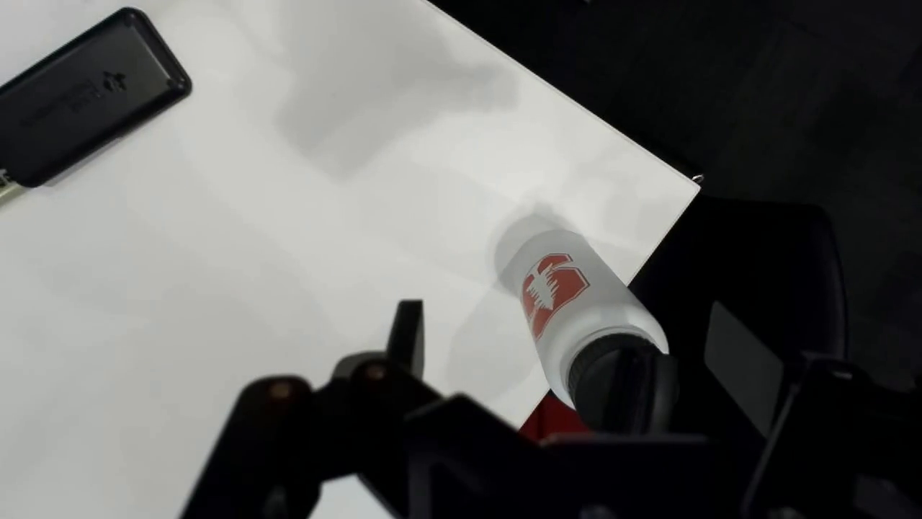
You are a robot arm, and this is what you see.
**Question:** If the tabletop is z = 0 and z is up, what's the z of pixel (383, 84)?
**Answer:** approximately 0.0 centimeters

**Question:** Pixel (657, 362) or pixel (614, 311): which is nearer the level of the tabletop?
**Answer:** pixel (614, 311)

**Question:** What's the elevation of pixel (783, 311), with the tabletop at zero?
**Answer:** approximately 2.1 centimeters

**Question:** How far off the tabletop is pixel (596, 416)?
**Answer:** approximately 25.6 centimeters

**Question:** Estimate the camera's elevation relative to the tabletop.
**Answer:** approximately 53.2 centimeters

